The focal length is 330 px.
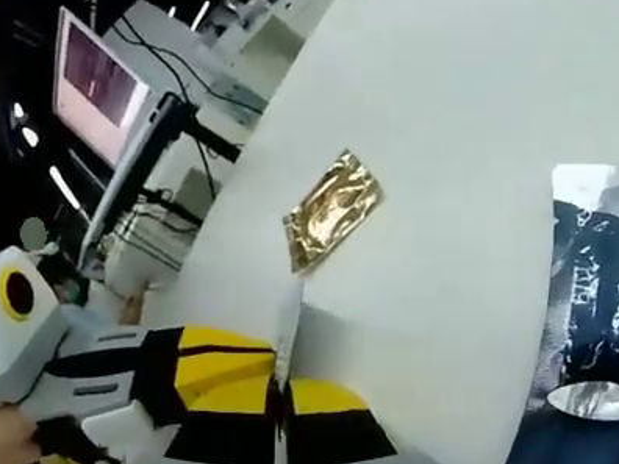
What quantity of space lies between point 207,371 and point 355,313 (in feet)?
0.228

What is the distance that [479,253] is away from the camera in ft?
0.329

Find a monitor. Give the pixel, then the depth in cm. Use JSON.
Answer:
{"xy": [99, 86], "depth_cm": 44.4}

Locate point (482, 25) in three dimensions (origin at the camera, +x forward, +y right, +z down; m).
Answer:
(0.151, 0.107, -0.122)

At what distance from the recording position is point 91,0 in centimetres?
250.8

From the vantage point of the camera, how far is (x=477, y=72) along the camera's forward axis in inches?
5.48

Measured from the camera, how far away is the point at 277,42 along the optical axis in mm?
3166

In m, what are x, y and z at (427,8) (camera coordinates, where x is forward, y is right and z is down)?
(0.217, 0.102, -0.184)

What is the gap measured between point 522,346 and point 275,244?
6.63 inches

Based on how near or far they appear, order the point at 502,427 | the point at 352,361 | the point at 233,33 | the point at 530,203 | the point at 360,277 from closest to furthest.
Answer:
the point at 502,427
the point at 530,203
the point at 352,361
the point at 360,277
the point at 233,33

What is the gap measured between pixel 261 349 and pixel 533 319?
12.1cm

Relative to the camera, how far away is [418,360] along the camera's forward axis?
99mm

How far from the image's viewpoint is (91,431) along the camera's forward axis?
102 mm

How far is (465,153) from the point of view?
12.6cm

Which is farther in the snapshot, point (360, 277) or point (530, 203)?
point (360, 277)

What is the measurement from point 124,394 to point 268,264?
0.398 ft

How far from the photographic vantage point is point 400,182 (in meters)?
0.151
